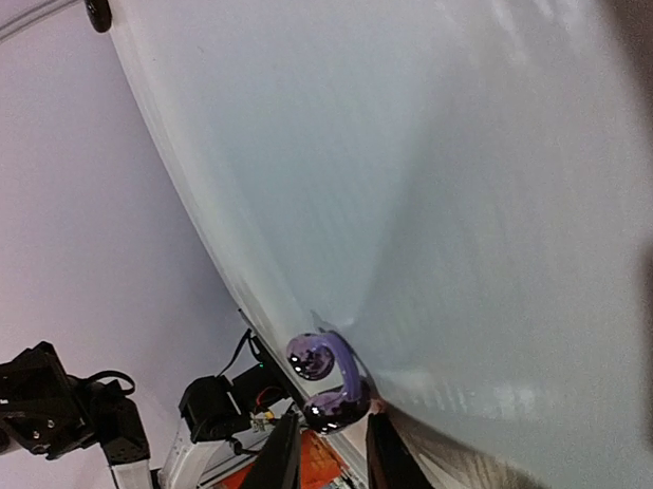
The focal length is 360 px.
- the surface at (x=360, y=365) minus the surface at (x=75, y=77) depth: -16.7 inches
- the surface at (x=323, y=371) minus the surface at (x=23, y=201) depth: -15.7 inches
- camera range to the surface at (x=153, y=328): 24.3 inches
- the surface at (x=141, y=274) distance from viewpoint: 23.7 inches
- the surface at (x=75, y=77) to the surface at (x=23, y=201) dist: 9.9 inches
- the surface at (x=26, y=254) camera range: 20.0 inches
